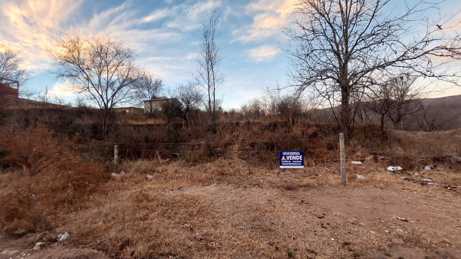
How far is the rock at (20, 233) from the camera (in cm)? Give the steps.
Opposite edges: (13, 236), (26, 230)
Physical size ≈ 23.2 cm
Apparent size = √((26 − 13)² + (236 − 230)²) = 14 px
Focal length ≈ 200 px
Distance from the camera = focal length × physical size ÷ apparent size = 200 × 23.2 ÷ 14 = 331.4 cm
